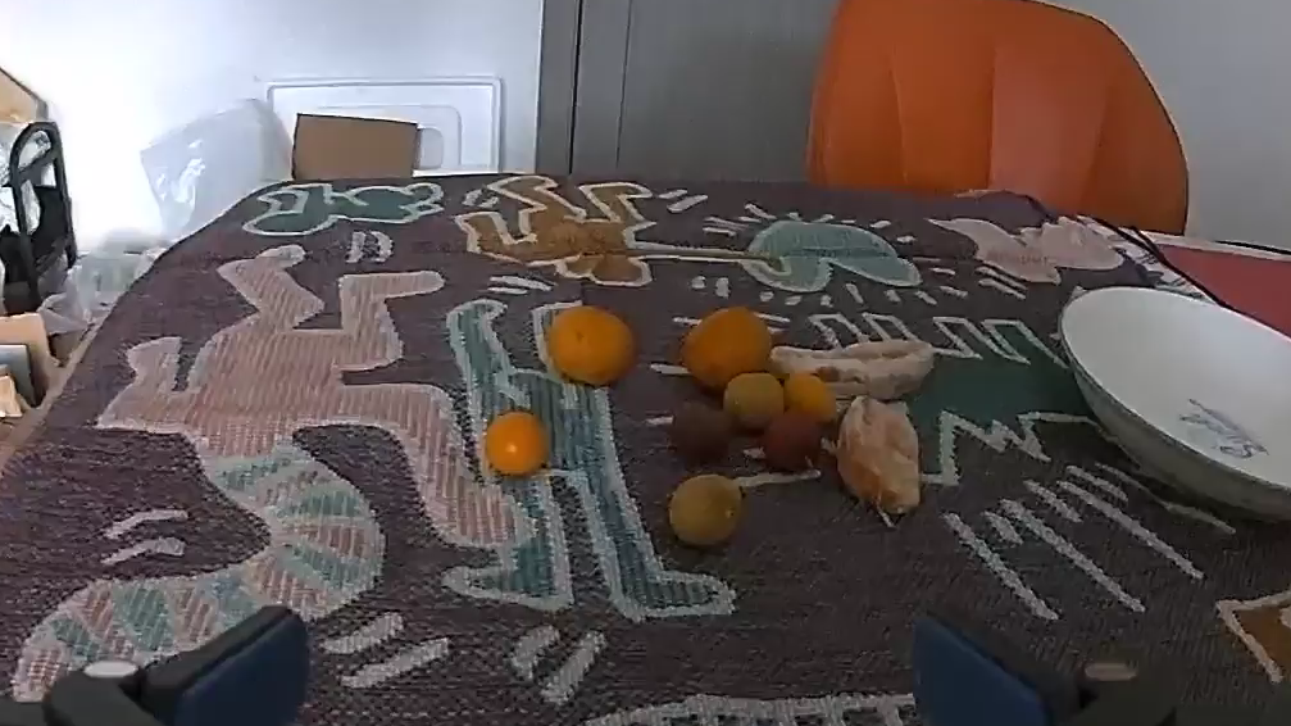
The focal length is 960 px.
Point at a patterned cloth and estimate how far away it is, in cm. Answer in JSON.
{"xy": [536, 681], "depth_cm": 27.8}
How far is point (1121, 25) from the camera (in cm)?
132.2
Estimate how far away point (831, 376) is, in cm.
43.5
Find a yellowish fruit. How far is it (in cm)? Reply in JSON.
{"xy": [728, 345], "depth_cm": 41.9}
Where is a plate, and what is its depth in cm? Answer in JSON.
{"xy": [1235, 408], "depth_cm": 45.0}
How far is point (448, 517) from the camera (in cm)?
34.3
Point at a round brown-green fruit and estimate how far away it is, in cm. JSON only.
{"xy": [707, 502], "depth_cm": 33.4}
